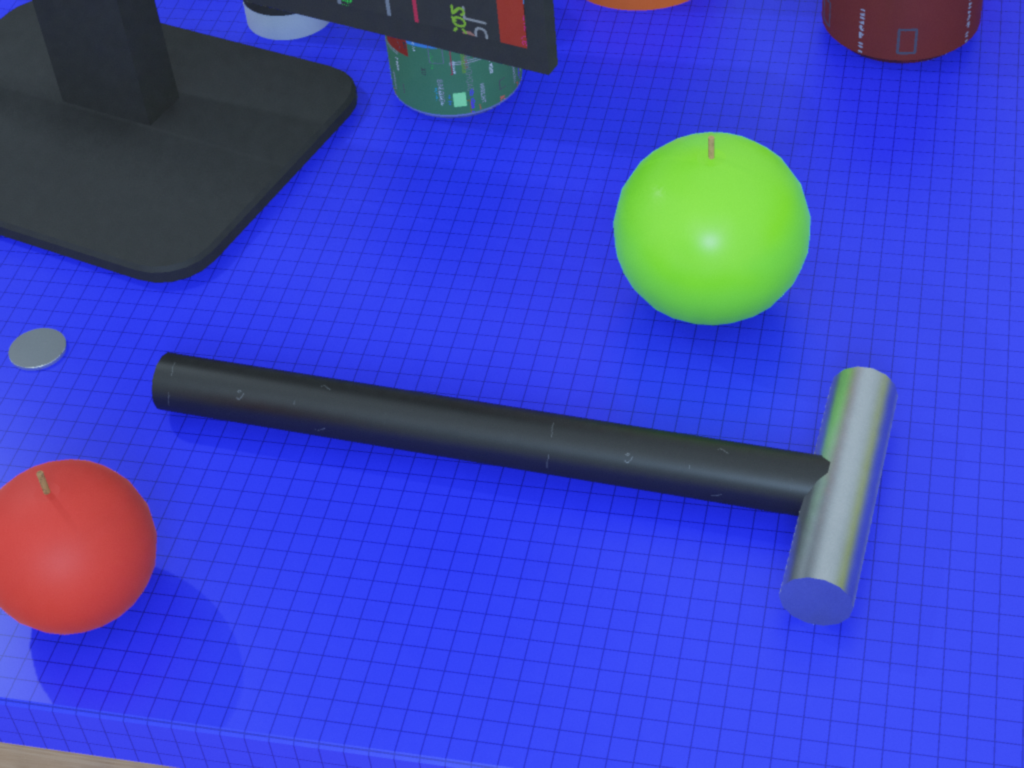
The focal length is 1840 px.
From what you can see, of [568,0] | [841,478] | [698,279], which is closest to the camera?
[841,478]

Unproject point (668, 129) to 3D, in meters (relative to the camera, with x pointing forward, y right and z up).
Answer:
(0.891, 0.076, 0.123)

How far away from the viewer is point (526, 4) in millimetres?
726

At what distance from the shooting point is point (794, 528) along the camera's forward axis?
0.706 metres

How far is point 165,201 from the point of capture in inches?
34.08

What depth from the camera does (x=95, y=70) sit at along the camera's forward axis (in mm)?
901

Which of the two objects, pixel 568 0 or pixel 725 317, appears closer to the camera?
pixel 725 317

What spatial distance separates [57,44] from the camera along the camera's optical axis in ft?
2.960

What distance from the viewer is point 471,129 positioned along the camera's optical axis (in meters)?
0.903

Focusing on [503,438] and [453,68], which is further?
[453,68]

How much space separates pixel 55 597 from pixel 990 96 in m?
0.505

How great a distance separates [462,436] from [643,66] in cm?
28.5

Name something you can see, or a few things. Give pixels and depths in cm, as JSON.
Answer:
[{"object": "hammer", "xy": [595, 453], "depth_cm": 71.3}]

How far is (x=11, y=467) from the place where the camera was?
763mm

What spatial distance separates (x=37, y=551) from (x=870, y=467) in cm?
30.9

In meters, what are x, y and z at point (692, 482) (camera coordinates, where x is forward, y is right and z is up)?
(0.704, 0.069, -0.038)

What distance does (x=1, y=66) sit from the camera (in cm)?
95.8

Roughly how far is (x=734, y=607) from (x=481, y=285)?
21.1 cm
